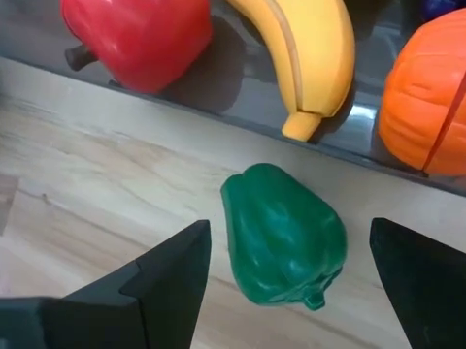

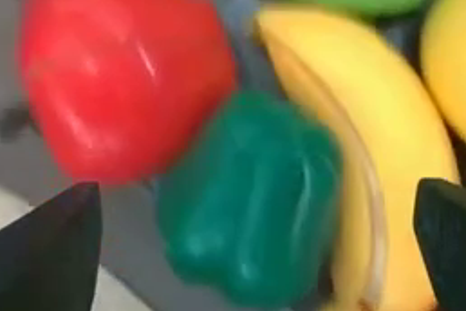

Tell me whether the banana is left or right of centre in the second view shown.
Right.

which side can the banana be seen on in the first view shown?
Right.

